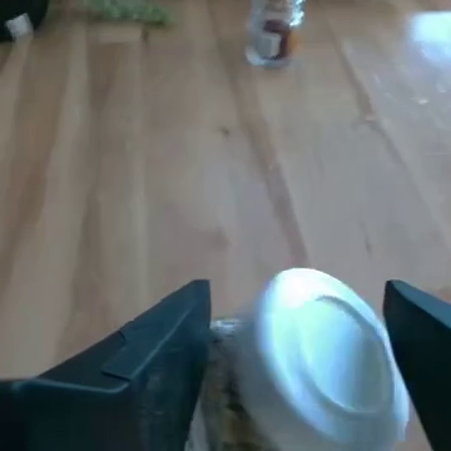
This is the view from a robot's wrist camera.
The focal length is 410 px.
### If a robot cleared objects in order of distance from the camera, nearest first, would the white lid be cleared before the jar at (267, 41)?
yes

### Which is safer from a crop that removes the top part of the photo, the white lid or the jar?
the white lid

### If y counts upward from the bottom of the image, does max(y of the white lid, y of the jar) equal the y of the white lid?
no

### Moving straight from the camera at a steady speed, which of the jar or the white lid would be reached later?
the jar

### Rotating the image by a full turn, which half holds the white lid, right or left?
right

